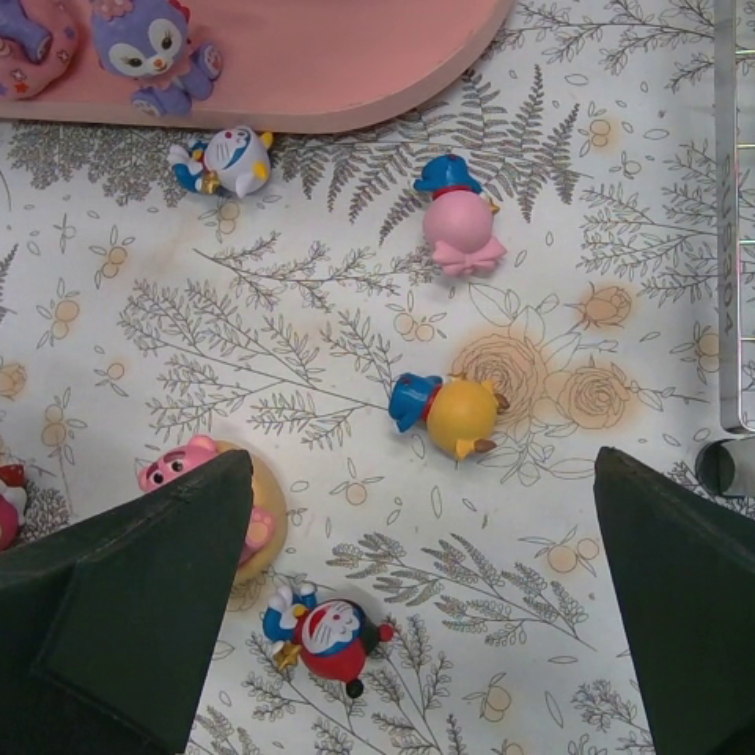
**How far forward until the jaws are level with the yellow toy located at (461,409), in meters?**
0.064 m

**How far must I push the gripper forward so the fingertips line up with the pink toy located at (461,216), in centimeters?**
13.4 cm

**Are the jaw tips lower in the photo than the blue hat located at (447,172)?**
yes

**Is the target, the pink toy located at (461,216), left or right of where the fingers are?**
right

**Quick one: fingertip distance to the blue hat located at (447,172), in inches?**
6.2 in

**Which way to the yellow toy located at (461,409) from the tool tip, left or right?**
right

